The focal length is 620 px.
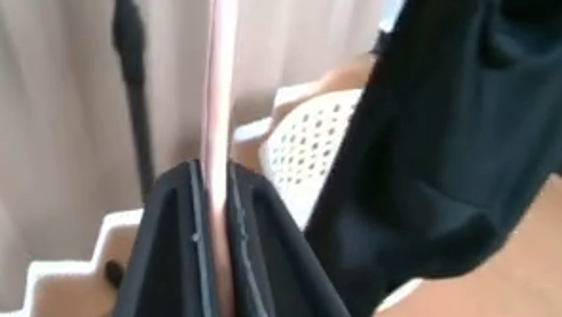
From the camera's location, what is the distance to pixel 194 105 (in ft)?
4.359

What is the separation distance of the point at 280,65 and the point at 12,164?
72.5 cm

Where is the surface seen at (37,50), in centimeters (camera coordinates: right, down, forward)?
(-36.6, -16.5, 89.9)

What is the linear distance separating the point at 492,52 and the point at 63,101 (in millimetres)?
774

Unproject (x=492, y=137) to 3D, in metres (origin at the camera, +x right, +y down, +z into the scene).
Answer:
(0.141, -0.013, 0.464)

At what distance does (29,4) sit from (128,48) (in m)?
0.295

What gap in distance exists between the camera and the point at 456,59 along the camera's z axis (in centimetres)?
43.7

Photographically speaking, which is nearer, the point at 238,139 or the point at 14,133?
the point at 14,133

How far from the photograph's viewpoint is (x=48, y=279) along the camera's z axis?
4.393 feet

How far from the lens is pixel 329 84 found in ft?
5.817

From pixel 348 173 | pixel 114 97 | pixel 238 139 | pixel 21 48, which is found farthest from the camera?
pixel 238 139

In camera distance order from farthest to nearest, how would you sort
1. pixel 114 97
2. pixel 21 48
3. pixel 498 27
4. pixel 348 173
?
pixel 114 97
pixel 21 48
pixel 348 173
pixel 498 27

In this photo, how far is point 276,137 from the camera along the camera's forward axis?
4.091 ft

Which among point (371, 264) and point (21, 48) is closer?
point (371, 264)

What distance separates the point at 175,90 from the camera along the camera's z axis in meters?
1.251

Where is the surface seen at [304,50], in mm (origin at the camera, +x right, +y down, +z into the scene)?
(46, -260, 1572)

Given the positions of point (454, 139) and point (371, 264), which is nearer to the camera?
point (454, 139)

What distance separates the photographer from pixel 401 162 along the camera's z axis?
1.610 feet

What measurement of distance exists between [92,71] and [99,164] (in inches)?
9.64

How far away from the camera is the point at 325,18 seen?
5.061 feet

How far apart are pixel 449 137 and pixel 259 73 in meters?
1.048

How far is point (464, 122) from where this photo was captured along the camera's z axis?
17.93 inches

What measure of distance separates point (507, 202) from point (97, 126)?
2.693 ft
